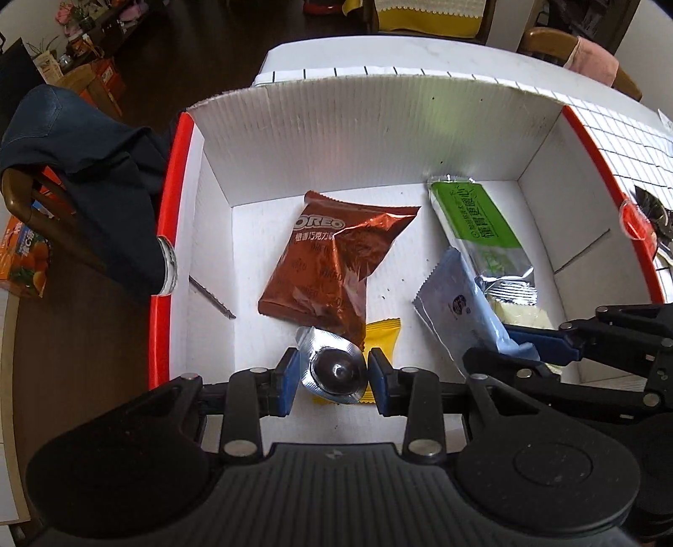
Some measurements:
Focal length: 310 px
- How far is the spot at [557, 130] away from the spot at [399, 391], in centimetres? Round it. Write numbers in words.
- Twenty-four centimetres
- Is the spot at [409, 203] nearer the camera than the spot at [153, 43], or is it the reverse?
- The spot at [409, 203]
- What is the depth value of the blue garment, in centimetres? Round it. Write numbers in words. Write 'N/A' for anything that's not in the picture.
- Forty-one centimetres
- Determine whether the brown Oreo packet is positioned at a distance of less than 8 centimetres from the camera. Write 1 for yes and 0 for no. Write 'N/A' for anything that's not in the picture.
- 0
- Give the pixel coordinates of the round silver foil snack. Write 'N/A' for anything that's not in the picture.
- [336, 372]
